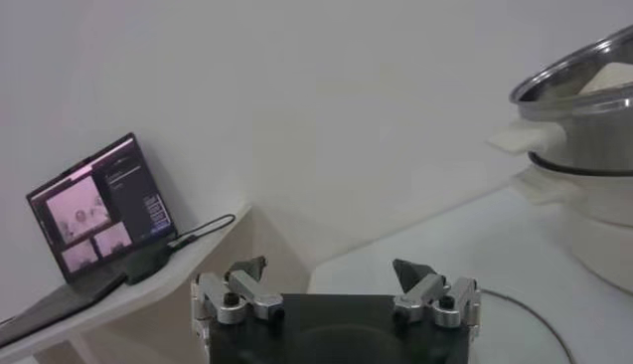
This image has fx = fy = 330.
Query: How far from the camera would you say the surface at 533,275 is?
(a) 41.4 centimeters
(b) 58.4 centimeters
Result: a
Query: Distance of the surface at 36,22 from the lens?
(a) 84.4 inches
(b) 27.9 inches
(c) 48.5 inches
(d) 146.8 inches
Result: b
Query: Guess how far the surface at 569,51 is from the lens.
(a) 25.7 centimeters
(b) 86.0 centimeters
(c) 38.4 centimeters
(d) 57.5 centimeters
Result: d
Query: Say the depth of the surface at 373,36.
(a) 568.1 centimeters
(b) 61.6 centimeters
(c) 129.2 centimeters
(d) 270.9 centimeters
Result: b
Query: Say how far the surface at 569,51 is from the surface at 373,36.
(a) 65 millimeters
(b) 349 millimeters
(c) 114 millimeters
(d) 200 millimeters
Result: b
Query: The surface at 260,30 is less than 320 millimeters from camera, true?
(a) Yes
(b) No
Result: b
